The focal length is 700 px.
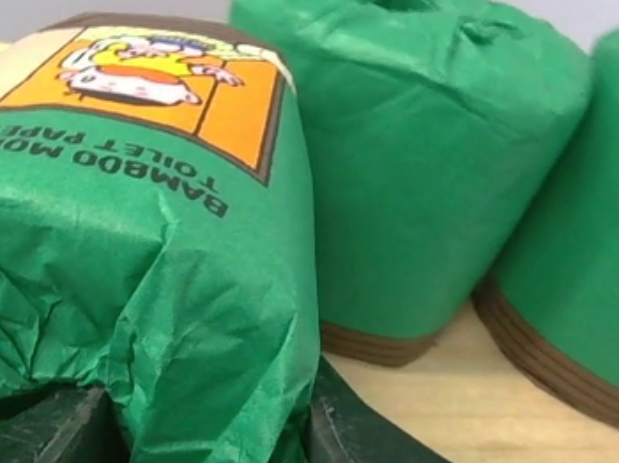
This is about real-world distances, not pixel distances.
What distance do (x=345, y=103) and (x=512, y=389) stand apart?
13.2 cm

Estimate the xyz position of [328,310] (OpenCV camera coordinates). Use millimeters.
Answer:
(6, 27, 242)

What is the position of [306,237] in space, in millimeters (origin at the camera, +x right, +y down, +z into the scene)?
(-1, 1, 135)

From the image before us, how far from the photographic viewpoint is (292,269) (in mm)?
114

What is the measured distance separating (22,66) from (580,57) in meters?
0.17

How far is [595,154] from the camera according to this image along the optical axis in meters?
0.23

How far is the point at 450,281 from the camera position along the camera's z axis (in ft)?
0.78

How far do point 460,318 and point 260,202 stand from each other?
0.614 ft

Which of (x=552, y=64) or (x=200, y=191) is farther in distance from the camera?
(x=552, y=64)

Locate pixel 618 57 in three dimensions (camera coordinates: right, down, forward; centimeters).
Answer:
(9.5, -5.4, 22.9)

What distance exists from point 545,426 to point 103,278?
20.2cm

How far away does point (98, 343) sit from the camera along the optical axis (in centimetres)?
10.4

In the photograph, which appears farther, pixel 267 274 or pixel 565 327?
pixel 565 327

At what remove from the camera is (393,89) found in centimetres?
19.4

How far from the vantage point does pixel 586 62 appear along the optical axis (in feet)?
0.74

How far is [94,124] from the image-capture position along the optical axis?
0.390 feet

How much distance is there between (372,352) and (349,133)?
0.09 m

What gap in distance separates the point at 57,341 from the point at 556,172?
194 mm

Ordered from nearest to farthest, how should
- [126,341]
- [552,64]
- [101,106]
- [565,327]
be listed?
[126,341], [101,106], [552,64], [565,327]

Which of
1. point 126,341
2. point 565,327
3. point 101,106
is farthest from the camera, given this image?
point 565,327

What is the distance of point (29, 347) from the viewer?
0.334 feet

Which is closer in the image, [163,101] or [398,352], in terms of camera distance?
[163,101]

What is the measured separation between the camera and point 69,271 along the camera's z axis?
0.320 feet
